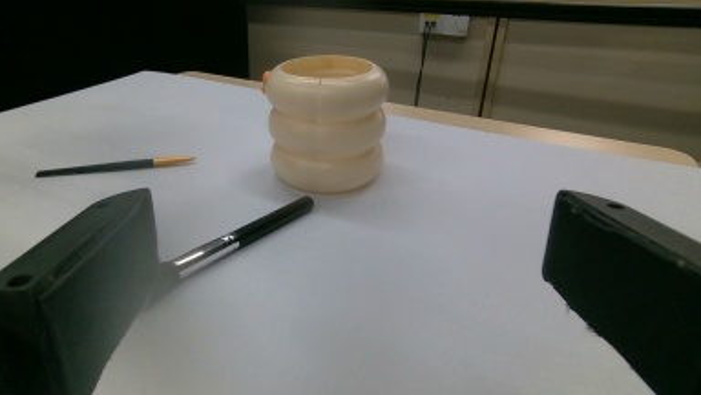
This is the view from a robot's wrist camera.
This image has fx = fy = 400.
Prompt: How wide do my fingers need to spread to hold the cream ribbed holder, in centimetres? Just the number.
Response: 9.6

